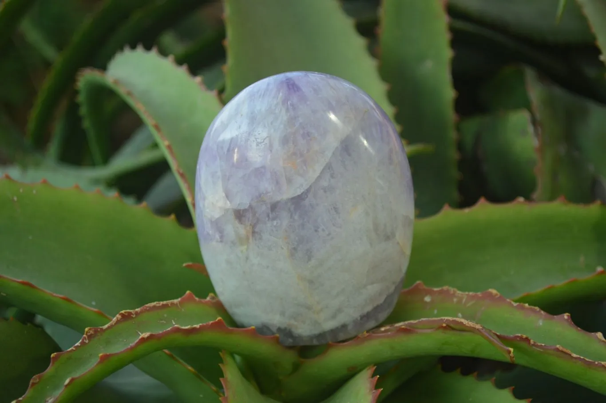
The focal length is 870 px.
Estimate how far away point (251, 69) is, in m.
0.494
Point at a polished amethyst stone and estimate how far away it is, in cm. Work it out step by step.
Location: (305, 210)
Endpoints: (290, 74), (317, 343)
Span in pixels = √((317 - 290)² + (343 - 74)²) = 270 px
Actual span ≈ 11.3 cm
Distance = focal length · actual span / span in pixels = 870 · 11.3 / 270 = 36.4 cm
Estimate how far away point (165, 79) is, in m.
0.496
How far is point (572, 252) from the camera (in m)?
0.451
